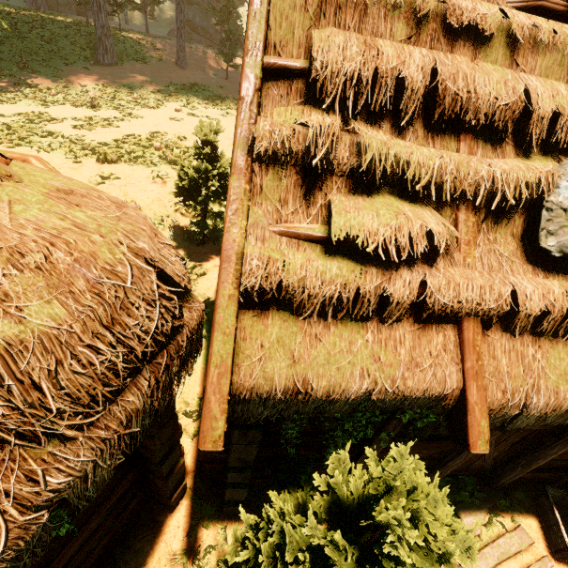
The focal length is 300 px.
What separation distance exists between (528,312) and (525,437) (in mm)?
3149

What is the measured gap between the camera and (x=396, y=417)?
338 cm

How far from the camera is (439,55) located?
274 cm

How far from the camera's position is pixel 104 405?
163 centimetres

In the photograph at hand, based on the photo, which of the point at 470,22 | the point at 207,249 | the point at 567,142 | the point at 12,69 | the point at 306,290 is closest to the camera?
the point at 306,290

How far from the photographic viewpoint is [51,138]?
38.8ft

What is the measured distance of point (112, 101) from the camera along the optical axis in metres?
17.2

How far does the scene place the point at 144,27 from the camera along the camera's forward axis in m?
34.1

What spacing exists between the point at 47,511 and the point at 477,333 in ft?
9.96

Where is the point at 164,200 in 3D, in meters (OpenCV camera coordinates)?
(-3.95, -2.78, 10.00)

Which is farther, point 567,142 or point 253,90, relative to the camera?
point 567,142

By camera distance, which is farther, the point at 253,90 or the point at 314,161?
the point at 253,90

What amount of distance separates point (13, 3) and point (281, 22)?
4499 centimetres

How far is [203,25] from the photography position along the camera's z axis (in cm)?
3034

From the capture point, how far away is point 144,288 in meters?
1.87

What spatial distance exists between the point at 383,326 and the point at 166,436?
2.54m

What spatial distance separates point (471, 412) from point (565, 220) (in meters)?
1.91

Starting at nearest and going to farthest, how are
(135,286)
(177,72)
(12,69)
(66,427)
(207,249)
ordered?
1. (66,427)
2. (135,286)
3. (207,249)
4. (12,69)
5. (177,72)

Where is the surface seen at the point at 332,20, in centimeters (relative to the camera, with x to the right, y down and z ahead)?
(43, -233, 261)

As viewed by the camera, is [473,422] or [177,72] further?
[177,72]

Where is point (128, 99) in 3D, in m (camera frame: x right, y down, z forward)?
(-9.26, -10.97, 17.91)

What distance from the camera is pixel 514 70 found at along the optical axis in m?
2.88

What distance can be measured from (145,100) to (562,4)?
20.9 m
